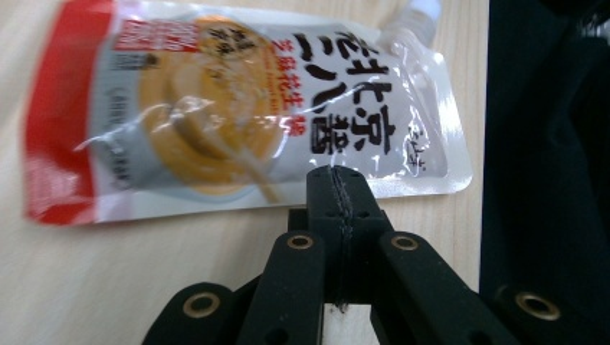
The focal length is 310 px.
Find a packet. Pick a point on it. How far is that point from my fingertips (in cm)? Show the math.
Where the fingertips would meet: at (331, 193), depth ≈ 11.4 cm
Packet: at (200, 99), depth ≈ 10.8 cm
Forward = object depth − fingertip depth = 10.8 − 11.4 = -0.6 cm
Right of the fingertips ≈ -4.6 cm
Down from the fingertips ≈ -3.3 cm
Distance = √(forward² + right² + down²) = √((-0.6)² + (-4.6)² + (-3.3)²) = 5.7 cm
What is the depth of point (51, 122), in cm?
10.0
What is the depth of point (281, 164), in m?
0.115
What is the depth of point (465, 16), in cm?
17.4
